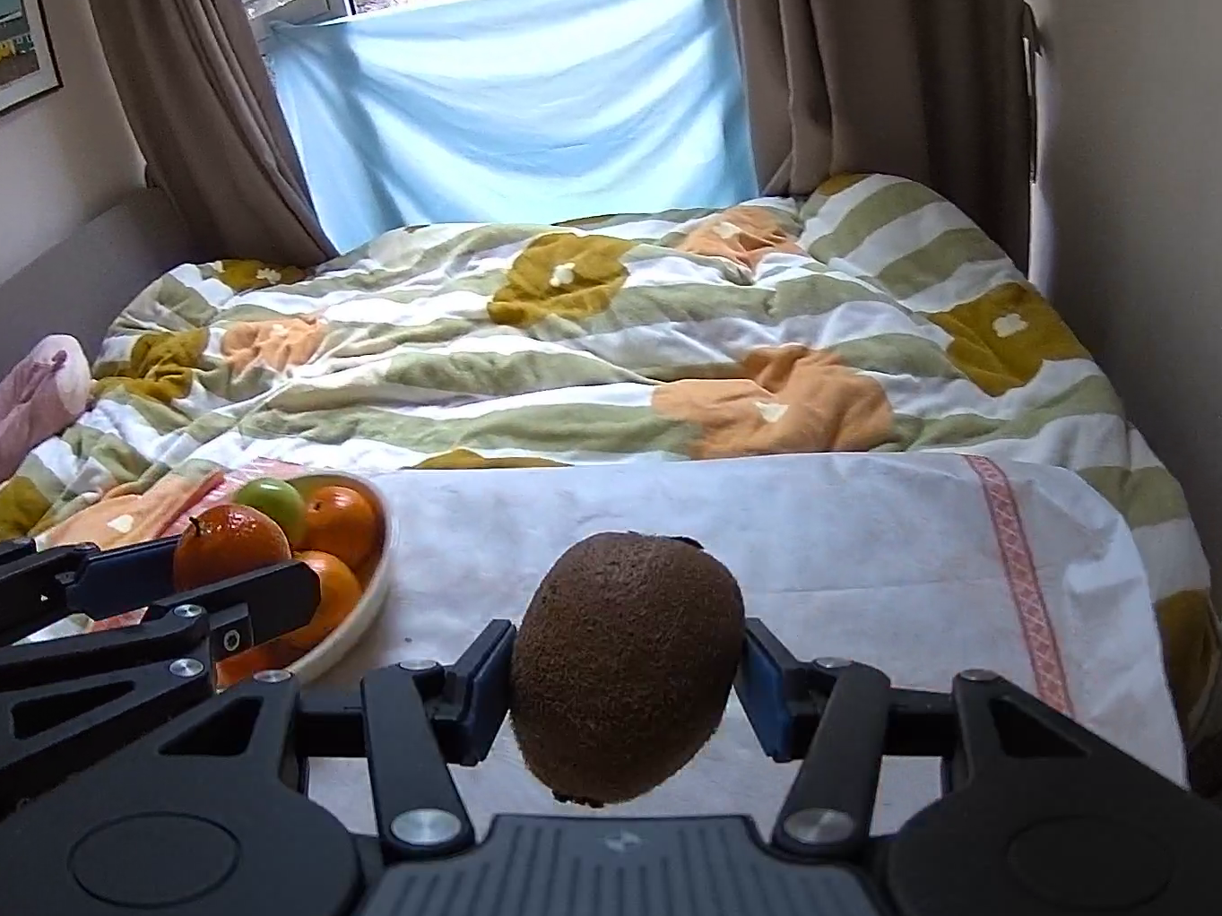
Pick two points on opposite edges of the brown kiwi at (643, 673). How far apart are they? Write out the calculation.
True size: about 4.1 cm
Endpoints: (514, 648), (731, 690)
Apparent size = sqrt((731 - 514)^2 + (690 - 648)^2) = 221 px
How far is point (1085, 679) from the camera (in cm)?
26.7
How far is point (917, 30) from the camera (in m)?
0.980
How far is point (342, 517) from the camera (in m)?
0.405
